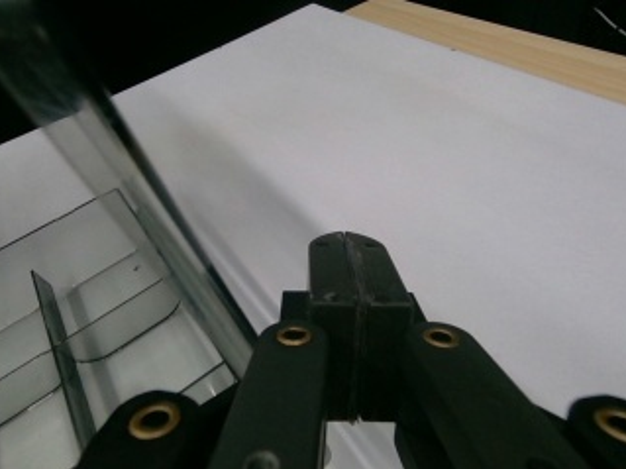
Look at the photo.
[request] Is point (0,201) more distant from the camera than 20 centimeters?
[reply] yes
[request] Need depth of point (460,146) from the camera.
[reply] It's 27.4 centimeters away.
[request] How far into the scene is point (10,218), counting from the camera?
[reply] The camera is 30.3 centimeters from point (10,218).
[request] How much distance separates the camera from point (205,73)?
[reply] Close to 41.7 centimeters.
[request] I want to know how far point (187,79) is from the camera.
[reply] Close to 41.5 centimeters.
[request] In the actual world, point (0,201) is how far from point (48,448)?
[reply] Around 22.3 centimeters.
